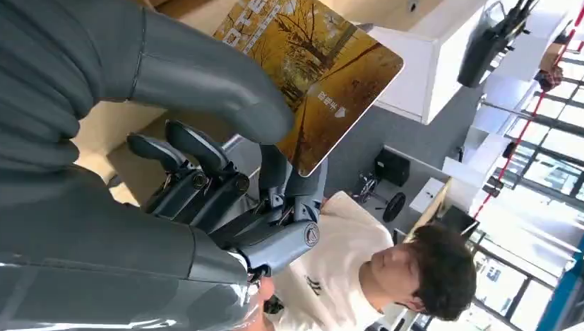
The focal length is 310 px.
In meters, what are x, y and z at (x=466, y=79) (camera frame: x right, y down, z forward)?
(0.412, -0.203, 0.721)

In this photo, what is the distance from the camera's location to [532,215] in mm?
5444

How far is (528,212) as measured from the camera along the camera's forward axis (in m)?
5.478

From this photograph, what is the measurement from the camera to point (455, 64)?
680 millimetres

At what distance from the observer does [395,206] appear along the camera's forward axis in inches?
116.29

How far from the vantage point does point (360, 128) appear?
108.80 inches

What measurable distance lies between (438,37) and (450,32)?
0.085ft

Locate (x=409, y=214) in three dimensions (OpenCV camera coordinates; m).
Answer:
(1.118, 0.467, 2.899)

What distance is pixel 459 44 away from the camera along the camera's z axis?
2.108 ft

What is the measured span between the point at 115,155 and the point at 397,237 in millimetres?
2690

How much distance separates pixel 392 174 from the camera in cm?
321.7

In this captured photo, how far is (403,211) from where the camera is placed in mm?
2980

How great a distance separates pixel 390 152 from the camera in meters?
3.224

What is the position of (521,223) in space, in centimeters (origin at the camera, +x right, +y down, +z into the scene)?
(413.8, 104.0, 547.7)
